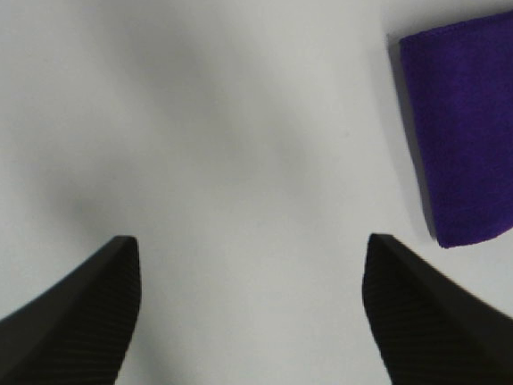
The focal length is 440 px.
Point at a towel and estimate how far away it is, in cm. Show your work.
Position in the image: (475, 126)
Edges: (462, 21), (503, 232)
Span in the image = √((503 − 462)² + (232 − 21)²) = 215 px
Actual span ≈ 13.1 cm
Distance = focal length × actual span ÷ span in the image = 440 × 13.1 ÷ 215 = 26.8 cm
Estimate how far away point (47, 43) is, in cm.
23.2
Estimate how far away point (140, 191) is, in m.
0.240
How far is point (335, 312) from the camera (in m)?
0.260
